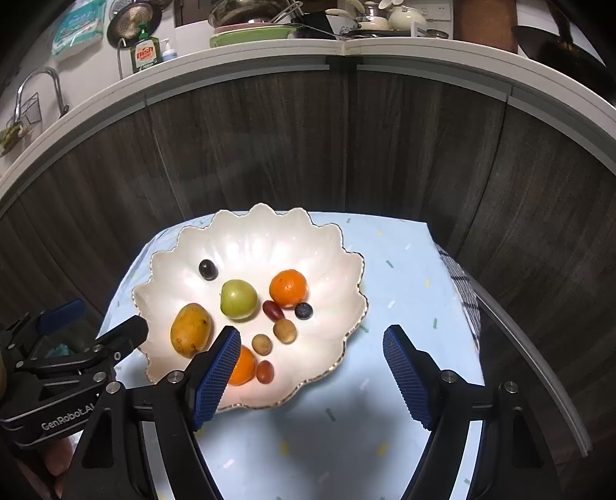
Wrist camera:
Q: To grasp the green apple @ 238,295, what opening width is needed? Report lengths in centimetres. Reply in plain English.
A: The green apple @ 238,295 has a width of 4.3 centimetres.
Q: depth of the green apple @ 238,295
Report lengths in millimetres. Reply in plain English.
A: From the lens, the green apple @ 238,295 is about 258 millimetres away.
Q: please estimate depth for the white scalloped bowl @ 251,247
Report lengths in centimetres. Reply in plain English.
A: Measured from the camera, the white scalloped bowl @ 251,247 is 34.6 centimetres away.
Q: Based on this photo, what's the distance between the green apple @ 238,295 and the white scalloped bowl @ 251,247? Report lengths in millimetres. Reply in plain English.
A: The 3D distance between the green apple @ 238,295 and the white scalloped bowl @ 251,247 comes to 108 millimetres.
